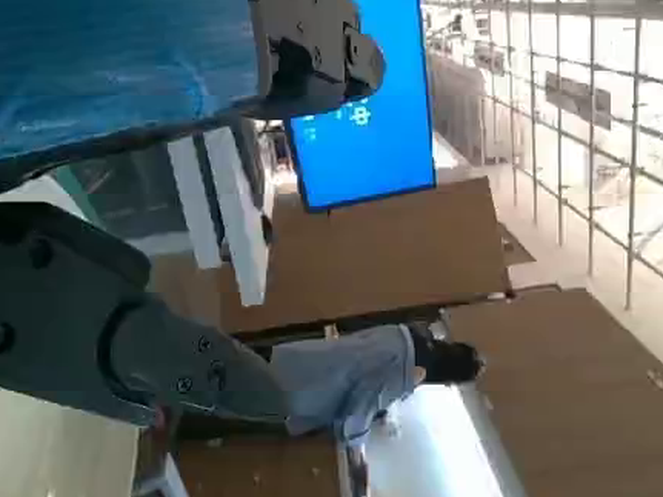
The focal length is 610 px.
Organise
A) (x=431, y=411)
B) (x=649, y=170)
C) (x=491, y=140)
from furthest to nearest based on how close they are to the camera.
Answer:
(x=491, y=140) > (x=649, y=170) > (x=431, y=411)

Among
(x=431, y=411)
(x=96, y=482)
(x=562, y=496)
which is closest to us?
(x=96, y=482)

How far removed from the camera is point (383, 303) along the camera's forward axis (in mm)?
3599

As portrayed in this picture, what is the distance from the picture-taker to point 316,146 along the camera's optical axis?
1460 mm

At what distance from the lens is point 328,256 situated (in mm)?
3797

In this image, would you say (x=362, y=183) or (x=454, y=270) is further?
(x=454, y=270)

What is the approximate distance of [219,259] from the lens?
136.7 cm

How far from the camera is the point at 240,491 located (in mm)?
2621

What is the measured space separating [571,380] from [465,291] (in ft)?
2.630

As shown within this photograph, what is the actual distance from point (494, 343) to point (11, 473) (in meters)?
3.243

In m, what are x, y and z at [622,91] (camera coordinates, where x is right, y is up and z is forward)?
(1.892, 1.029, 4.107)

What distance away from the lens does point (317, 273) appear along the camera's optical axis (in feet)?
12.214

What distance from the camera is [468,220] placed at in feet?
12.760

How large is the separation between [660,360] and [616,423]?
1.849 feet

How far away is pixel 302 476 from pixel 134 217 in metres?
1.589

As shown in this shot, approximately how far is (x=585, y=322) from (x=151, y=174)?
2775 mm

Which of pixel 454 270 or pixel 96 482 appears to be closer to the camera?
pixel 96 482

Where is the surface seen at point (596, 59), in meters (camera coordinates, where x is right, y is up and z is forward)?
(1.780, 1.282, 4.230)

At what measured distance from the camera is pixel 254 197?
4.885 ft

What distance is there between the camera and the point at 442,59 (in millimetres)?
5194

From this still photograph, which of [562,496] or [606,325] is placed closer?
[562,496]

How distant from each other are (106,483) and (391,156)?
1.174m

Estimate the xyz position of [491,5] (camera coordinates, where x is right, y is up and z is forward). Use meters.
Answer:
(1.309, 2.007, 5.083)
